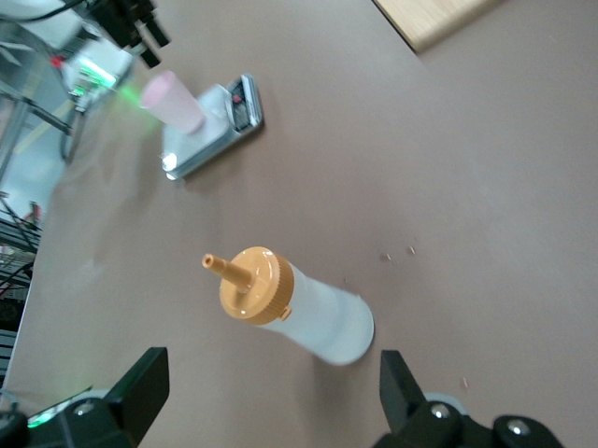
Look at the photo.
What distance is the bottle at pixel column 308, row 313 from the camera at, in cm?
Looks like 26.9 centimeters.
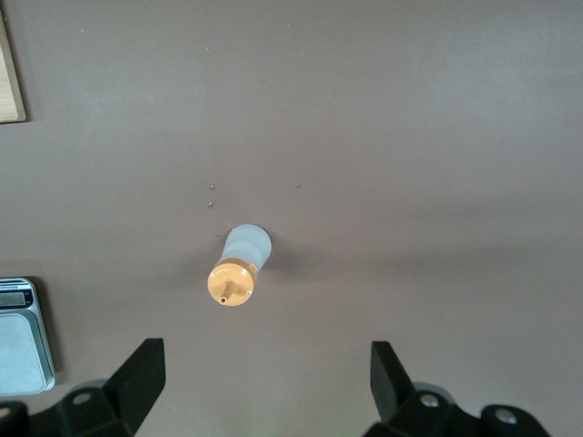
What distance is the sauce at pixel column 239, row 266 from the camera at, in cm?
Looks like 39.5 centimeters.
